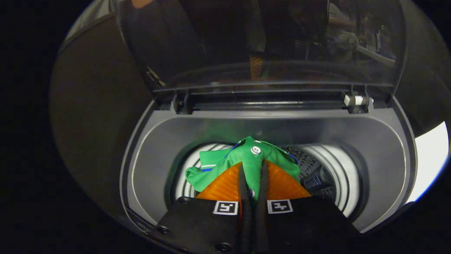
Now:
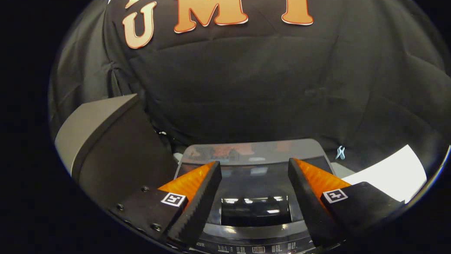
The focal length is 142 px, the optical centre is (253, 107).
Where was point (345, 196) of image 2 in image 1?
on the gripper
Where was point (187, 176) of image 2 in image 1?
on the gripper
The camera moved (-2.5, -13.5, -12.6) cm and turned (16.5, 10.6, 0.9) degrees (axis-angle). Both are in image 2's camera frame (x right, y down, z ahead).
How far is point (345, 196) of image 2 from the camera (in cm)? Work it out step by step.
Same point in image 1: it moves with the camera, so can't triangulate
Estimated depth ≈ 5.8 cm
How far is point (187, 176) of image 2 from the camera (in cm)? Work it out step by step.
Same point in image 1: it moves with the camera, so can't triangulate
Estimated depth ≈ 10.7 cm
